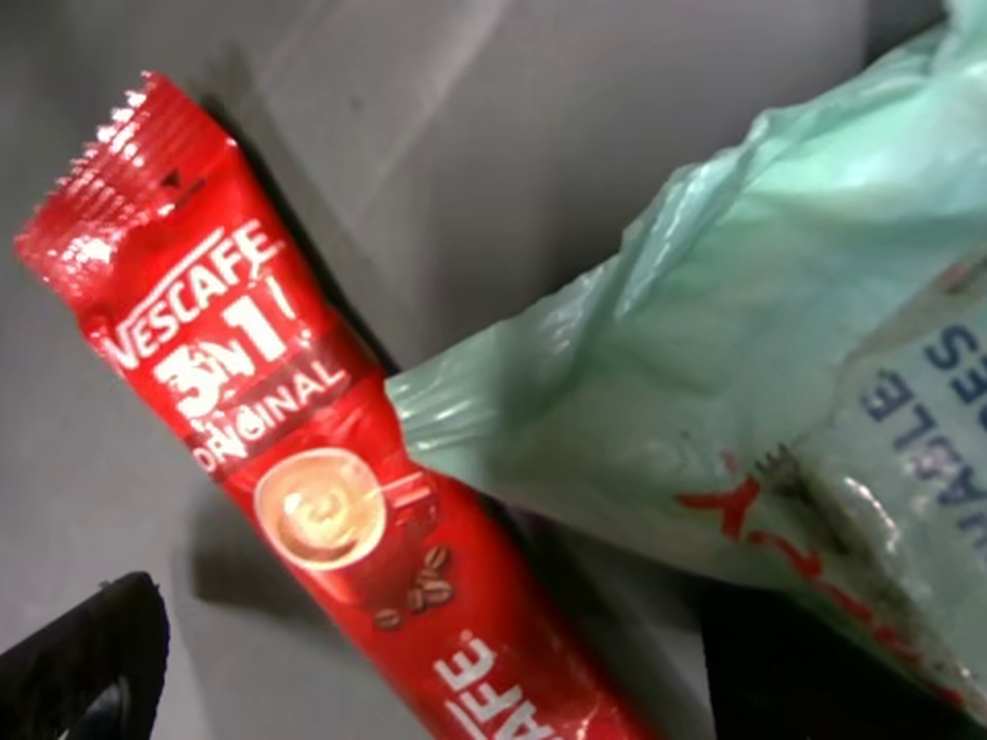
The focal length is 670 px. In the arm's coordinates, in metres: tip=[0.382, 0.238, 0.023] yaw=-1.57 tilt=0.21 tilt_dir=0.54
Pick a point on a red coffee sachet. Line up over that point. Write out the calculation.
Red coffee sachet: at (295, 473)
Spot straight below the gripper: (433, 607)
Offset right in the picture ≈ -0.017 m
Offset up in the picture ≈ 0.022 m
Picture right, in the arm's axes = (cos(yaw), sin(yaw)) = (cos(-1.57), sin(-1.57)) = (0.001, -1.000)
Picture up, in the arm's axes = (-sin(yaw), cos(yaw)) = (1.000, 0.001)
Move = offset right · picture right + offset up · picture up = -0.017 · (0.001, -1.000) + 0.022 · (1.000, 0.001) = (0.022, 0.017) m
New position = tip + move = (0.382, 0.238) + (0.022, 0.017) = (0.404, 0.255) m
Distance to move = √(0.022² + 0.017²) = 0.028 m
Lined up before moving (within 0.02 m)? 0.028 ≥ 0.02, so no
